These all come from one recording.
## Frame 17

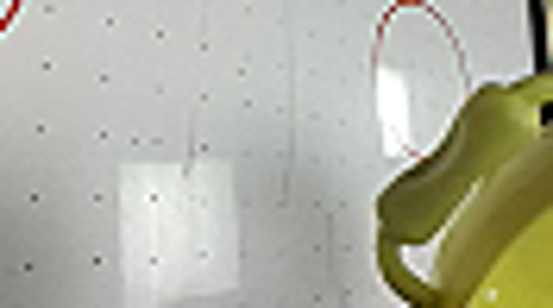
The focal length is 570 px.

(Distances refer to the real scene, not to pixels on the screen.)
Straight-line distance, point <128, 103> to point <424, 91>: 9.5 inches.
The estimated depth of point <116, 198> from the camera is 10.2 inches.
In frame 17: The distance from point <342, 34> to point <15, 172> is 8.5 inches.
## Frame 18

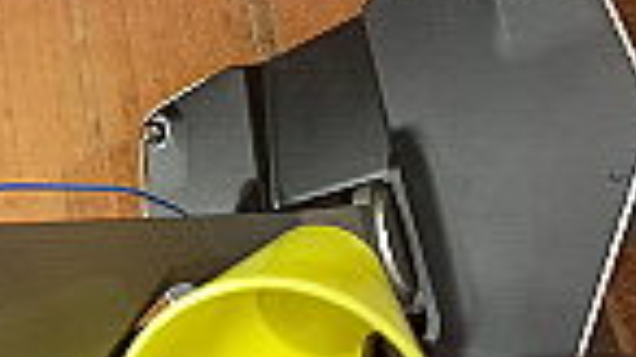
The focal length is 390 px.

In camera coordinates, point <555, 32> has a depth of 14.6 inches.
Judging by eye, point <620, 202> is 12.8 inches from the camera.
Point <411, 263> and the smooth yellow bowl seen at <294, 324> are 9.0 inches apart.
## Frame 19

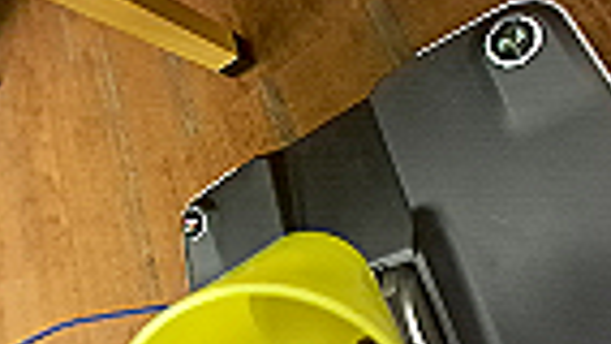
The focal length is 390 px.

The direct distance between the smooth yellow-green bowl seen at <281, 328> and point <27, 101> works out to 80.9 inches.
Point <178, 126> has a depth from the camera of 46.0 inches.
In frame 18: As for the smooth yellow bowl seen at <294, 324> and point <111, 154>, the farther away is point <111, 154>.
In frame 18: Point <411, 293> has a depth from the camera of 14.3 inches.
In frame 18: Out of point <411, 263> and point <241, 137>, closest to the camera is point <411, 263>.
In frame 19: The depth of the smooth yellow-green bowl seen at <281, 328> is 6.7 inches.
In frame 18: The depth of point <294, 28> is 33.2 inches.
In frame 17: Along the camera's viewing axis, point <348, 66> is 14.6 inches out.
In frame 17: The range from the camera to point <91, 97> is 10.0 inches.
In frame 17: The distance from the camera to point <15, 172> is 9.1 inches.
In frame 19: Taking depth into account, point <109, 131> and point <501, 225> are 52.8 inches apart.
